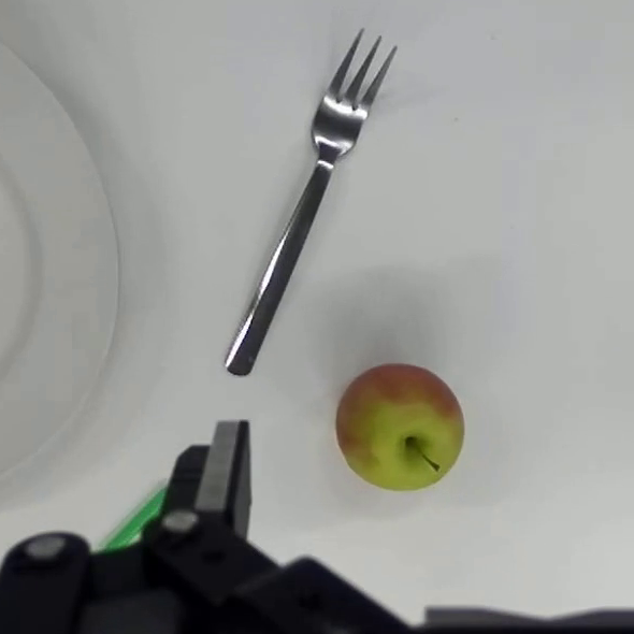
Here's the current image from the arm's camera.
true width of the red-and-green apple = 6.6 centimeters.
